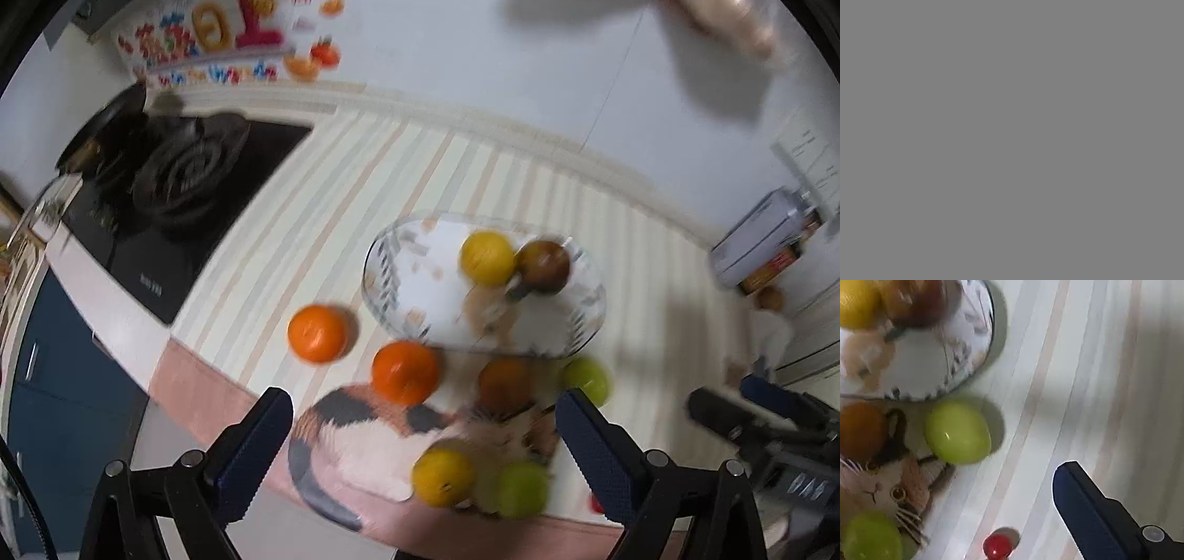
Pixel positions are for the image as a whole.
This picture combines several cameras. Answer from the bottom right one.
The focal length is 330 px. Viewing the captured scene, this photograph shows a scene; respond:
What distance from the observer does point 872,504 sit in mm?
299

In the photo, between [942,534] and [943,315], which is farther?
[943,315]

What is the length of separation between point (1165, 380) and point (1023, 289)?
0.184 metres

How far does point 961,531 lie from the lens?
0.976 ft

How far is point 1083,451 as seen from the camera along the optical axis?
0.311 meters

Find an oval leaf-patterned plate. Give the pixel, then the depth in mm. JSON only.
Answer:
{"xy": [926, 362], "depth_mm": 314}

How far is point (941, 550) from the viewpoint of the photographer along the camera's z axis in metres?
0.294

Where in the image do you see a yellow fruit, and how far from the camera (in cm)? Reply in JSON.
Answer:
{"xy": [853, 300], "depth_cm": 27.2}

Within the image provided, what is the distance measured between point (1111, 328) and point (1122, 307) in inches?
1.22

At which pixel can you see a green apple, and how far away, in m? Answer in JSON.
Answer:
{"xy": [958, 431], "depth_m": 0.266}

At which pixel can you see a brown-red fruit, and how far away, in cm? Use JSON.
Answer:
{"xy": [915, 296], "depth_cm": 27.3}

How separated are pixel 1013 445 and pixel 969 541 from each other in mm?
100

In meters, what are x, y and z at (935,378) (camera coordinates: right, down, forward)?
(-0.074, -0.040, 0.308)

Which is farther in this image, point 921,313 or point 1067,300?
point 1067,300

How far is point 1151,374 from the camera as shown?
325 millimetres

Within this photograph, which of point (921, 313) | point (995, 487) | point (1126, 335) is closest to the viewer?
point (921, 313)

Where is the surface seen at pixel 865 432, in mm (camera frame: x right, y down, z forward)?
(-126, 13, 266)

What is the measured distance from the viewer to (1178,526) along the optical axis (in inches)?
11.82

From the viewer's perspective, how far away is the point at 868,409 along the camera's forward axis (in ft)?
0.901

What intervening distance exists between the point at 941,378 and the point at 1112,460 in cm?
18.5

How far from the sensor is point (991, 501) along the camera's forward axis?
303mm
